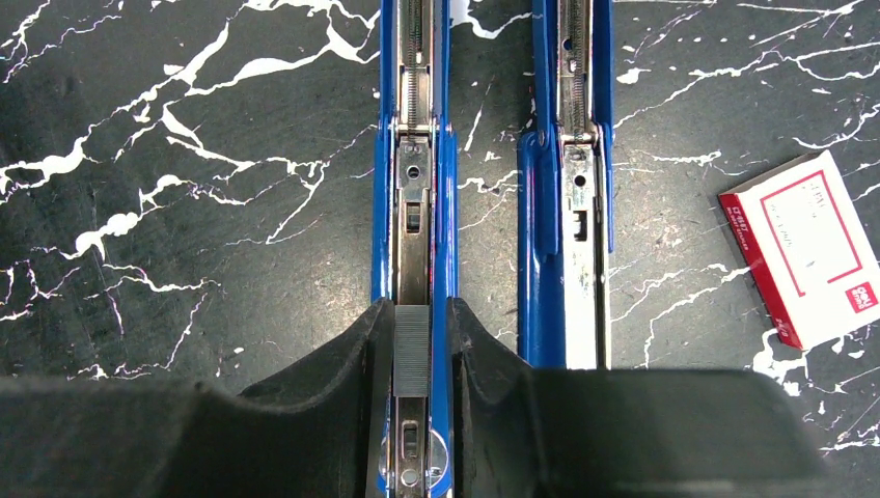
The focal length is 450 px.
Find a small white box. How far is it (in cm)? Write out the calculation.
Pixel: (790, 212)
Edge pixels: (772, 170), (844, 334)
Span in pixels = √((844 − 772)² + (334 − 170)²) = 179 px
True span ≈ 7.1 cm
Distance = focal length × true span ÷ span in pixels = 450 × 7.1 ÷ 179 = 17.8 cm
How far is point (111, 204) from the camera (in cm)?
18.3
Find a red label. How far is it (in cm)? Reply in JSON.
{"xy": [859, 295], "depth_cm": 17.3}
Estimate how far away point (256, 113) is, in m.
0.181
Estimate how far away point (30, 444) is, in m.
0.031
